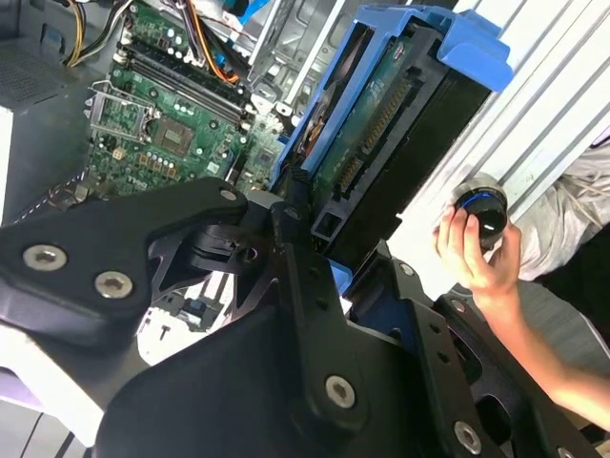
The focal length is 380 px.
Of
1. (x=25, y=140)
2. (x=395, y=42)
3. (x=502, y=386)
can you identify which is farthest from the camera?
(x=25, y=140)

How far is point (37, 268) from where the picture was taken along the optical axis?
0.061 metres

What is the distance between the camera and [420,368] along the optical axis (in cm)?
7.9

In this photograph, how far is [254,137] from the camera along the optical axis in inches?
17.69

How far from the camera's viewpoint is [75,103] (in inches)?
15.65

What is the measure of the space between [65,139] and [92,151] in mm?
60

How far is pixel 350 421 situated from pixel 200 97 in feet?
1.388

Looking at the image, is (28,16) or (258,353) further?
(28,16)

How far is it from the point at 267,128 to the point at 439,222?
0.874 feet

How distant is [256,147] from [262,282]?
0.376 metres

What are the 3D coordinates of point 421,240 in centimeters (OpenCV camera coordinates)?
(16.8, 1.9, 53.7)

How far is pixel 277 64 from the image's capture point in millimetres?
408

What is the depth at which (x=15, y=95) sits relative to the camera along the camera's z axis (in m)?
0.324

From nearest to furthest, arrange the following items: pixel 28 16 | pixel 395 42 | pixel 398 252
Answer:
pixel 395 42, pixel 28 16, pixel 398 252

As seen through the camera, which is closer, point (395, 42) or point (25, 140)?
point (395, 42)

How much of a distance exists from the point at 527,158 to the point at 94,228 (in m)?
0.509

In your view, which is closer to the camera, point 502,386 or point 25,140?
point 502,386

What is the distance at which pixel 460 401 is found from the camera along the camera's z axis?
74 millimetres

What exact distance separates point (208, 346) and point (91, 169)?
0.498 meters

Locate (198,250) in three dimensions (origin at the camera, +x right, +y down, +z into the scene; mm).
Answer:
(-28, 6, 103)

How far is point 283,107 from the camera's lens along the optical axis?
29.0cm

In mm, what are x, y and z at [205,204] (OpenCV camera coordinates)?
(-25, -6, 99)

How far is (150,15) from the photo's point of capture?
388 mm
